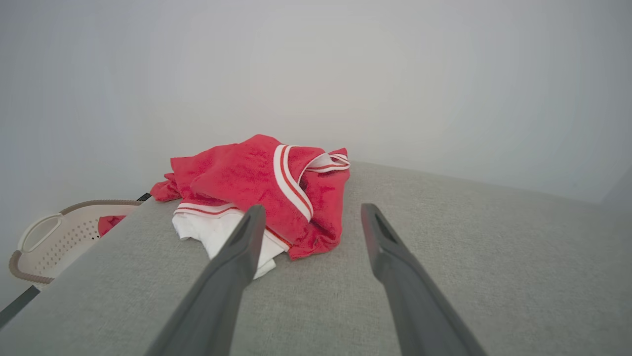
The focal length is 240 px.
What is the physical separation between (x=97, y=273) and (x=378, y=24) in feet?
1.873

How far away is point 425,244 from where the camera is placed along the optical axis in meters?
0.267

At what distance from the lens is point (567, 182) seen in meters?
0.571

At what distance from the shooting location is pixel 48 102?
0.498 metres

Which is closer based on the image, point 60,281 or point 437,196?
point 60,281

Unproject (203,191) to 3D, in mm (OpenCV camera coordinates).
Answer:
(-120, 22, 261)

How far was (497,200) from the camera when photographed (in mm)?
358

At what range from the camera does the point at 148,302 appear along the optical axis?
206 mm

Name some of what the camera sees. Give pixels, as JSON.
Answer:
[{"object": "jersey", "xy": [266, 198]}]

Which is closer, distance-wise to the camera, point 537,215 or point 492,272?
point 492,272

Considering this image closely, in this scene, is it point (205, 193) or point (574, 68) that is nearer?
point (205, 193)

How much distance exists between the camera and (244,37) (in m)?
0.507

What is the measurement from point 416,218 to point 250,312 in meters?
0.216

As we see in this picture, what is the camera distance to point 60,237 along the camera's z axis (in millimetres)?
571

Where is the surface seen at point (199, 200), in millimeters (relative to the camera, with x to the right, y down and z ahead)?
(-141, 36, 294)

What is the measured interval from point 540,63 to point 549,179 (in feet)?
0.926

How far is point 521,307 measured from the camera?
0.211 metres

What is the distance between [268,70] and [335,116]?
0.588 feet
